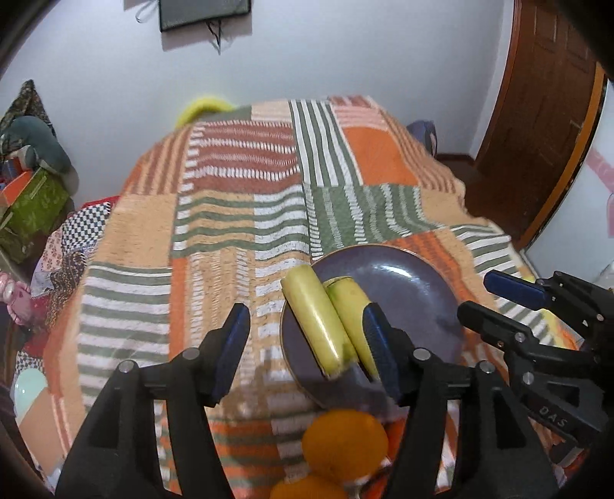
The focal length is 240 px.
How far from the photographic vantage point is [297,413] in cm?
17.3

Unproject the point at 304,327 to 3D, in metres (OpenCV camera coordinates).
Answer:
(-0.003, 0.073, 0.208)

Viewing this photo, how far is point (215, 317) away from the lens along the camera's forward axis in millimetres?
228

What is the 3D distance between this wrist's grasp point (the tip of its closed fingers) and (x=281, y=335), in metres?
0.105

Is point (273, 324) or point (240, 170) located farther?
point (240, 170)

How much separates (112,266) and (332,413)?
300 millimetres

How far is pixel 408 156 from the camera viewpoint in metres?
0.454

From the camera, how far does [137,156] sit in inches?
37.85

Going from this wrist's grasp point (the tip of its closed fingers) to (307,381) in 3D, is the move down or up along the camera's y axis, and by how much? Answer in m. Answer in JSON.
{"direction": "down", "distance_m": 0.087}

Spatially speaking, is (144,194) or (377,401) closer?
(377,401)

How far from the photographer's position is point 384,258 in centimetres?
26.6

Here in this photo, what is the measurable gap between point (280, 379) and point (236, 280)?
115 millimetres

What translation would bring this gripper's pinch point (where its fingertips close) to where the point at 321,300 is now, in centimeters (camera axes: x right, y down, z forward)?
(1.3, 1.4, 8.4)

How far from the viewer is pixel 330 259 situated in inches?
10.47

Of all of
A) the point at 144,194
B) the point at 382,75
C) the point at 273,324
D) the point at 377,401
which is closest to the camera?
the point at 377,401

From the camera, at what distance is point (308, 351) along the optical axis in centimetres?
21.0

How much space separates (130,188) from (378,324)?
390 millimetres

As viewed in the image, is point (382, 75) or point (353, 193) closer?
point (353, 193)

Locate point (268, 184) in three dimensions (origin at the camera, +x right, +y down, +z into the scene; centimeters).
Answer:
(-6.2, -10.0, 35.8)

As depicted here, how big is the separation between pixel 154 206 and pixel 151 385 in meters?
0.315

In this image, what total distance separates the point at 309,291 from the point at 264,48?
1.147 m

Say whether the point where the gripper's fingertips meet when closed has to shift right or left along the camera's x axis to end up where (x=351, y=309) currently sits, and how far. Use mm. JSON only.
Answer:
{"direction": "right", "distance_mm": 42}

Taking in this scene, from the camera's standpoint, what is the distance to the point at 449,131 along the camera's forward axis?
1484mm

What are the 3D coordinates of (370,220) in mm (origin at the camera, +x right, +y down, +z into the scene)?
(95, -41, 347)

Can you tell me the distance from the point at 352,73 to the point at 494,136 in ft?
4.561

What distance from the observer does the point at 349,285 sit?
22.8 centimetres

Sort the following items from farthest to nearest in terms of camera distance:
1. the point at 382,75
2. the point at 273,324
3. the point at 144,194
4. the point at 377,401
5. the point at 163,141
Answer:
the point at 382,75, the point at 163,141, the point at 144,194, the point at 273,324, the point at 377,401
